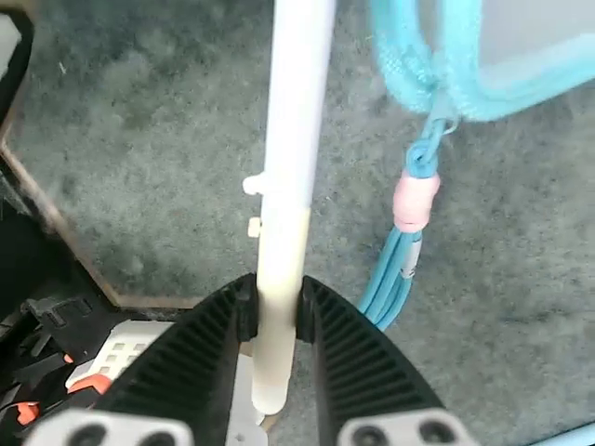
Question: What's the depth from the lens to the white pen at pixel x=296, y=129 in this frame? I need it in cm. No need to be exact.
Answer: 10

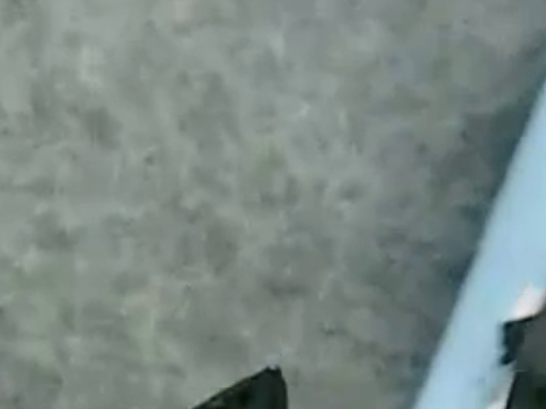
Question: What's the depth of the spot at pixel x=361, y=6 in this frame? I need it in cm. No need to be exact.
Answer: 11

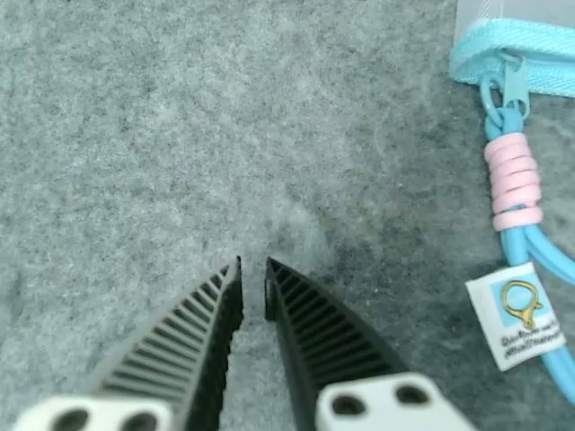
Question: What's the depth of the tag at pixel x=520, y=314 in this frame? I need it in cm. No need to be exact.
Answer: 13

